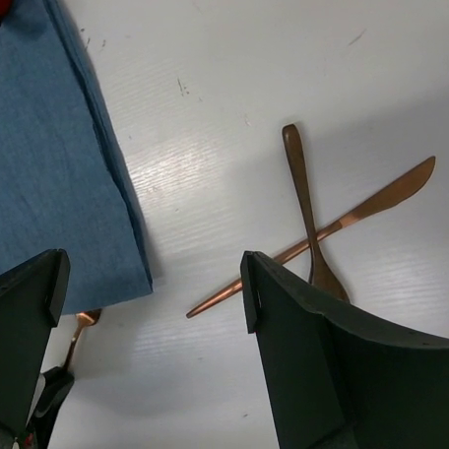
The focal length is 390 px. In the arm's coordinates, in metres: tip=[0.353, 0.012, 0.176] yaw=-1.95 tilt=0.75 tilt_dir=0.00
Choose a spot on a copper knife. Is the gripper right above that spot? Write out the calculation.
Copper knife: pixel (347, 221)
Spot straight below the gripper: (230, 198)
Gap right in the image ≈ 0.084 m
Gap up in the image ≈ -0.012 m
Image right, in the arm's axes = (cos(yaw), sin(yaw)) = (cos(-1.95), sin(-1.95)) = (-0.370, -0.929)
Image up, in the arm's axes = (-sin(yaw), cos(yaw)) = (0.929, -0.370)
Move = gap right × image right + gap up × image up = 0.084 × (-0.370, -0.929) + (-0.012) × (0.929, -0.370) = (-0.042, -0.074) m
New position = tip + move = (0.353, 0.012) + (-0.042, -0.074) = (0.311, -0.062) m
Distance to move = √((-0.042)² + (-0.074)²) = 0.085 m
Lined up (within 0.02 m)? 0.085 ≥ 0.02, so no
